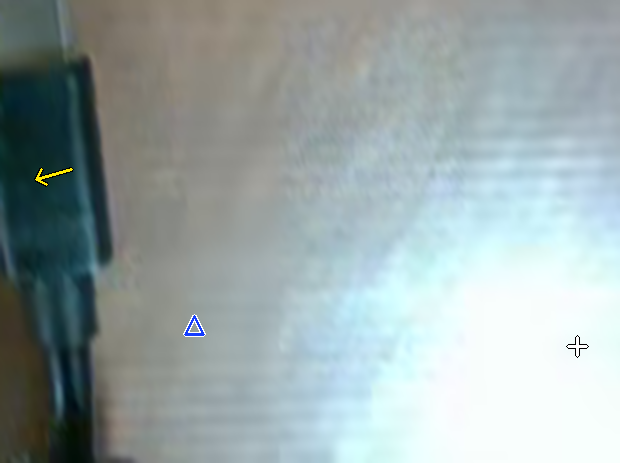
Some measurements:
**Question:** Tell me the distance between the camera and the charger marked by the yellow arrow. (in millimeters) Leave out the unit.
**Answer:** 78

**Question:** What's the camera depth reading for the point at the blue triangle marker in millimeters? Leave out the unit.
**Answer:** 94

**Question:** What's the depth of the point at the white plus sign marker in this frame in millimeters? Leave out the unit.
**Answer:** 105

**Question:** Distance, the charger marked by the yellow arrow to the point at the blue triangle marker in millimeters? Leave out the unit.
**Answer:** 24

